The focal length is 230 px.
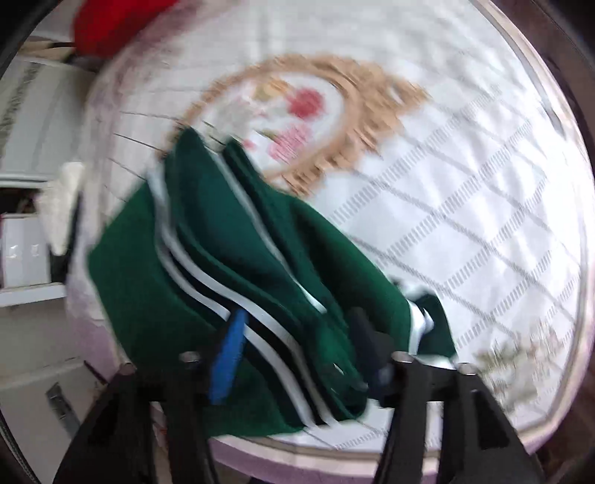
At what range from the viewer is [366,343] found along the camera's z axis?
0.280 feet

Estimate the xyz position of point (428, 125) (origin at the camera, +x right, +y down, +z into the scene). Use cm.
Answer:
(13.0, -12.4, 17.2)

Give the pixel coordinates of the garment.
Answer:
(231, 260)

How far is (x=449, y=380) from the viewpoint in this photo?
0.062 metres

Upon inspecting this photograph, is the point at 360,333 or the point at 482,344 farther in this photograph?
the point at 482,344

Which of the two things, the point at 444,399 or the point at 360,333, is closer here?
the point at 444,399

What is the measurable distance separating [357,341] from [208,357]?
2.45 inches

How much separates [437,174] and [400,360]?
0.175 m

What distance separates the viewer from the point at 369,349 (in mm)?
83

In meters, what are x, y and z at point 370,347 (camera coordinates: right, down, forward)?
(0.029, 0.038, 0.083)

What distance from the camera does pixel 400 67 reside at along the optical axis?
6.89 inches

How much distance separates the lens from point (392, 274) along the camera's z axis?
18.7cm

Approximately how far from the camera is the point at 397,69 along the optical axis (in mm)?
176

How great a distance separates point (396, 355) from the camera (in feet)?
0.248

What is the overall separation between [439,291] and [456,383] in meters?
0.134

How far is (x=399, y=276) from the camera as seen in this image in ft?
0.603
